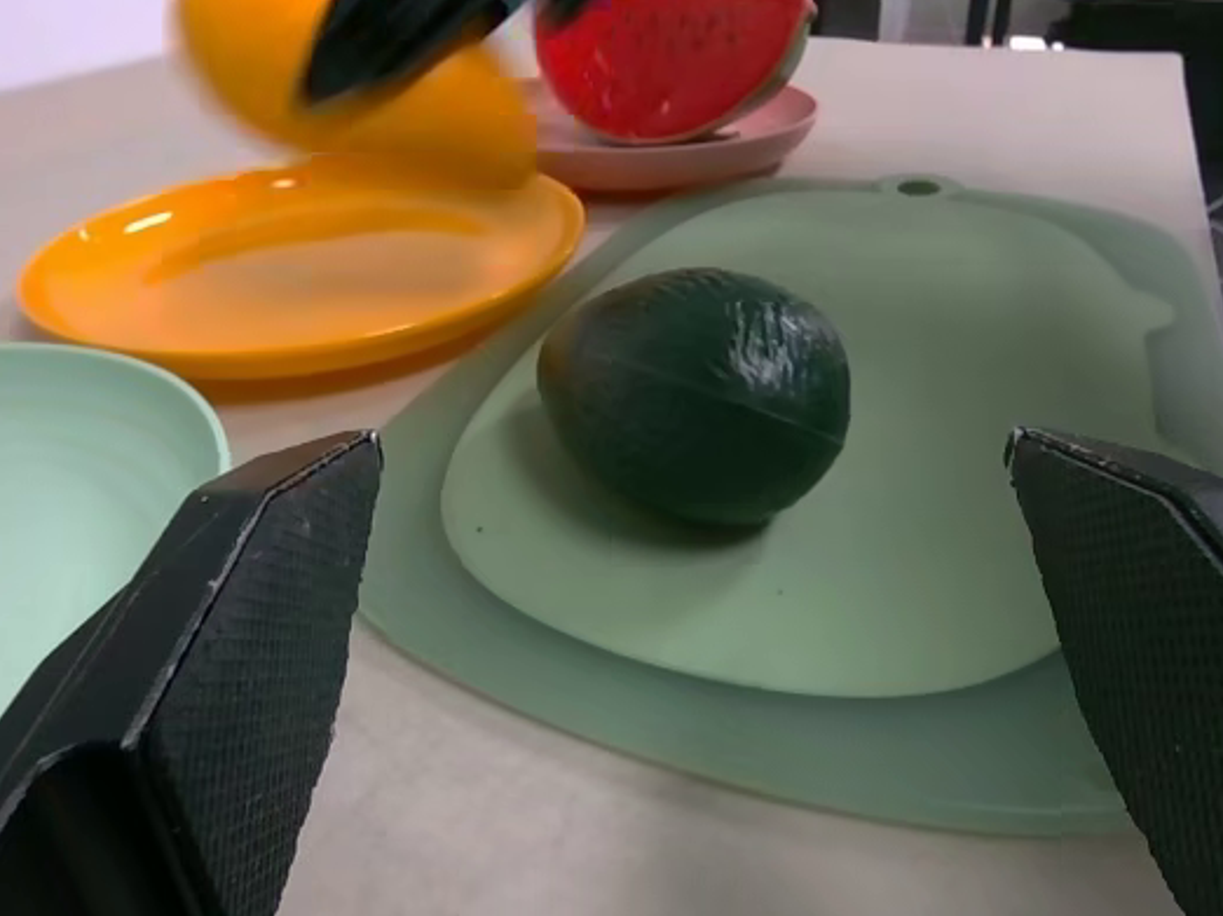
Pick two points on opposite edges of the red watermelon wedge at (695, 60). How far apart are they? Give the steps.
Real size ≈ 13.5 cm
Edge pixels: (540, 65), (798, 58)
Apparent size = √((798 - 540)² + (65 - 58)²) = 258 px
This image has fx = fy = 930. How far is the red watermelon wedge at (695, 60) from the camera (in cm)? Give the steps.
Depth = focal length × real size / apparent size = 930 × 13.5 / 258 = 48.7 cm
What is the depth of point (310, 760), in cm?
7.8
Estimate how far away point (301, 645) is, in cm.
7.7
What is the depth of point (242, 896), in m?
0.065
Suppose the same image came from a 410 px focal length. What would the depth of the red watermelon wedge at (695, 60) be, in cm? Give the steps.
Depth = focal length × real size / apparent size = 410 × 13.5 / 258 = 21.5 cm
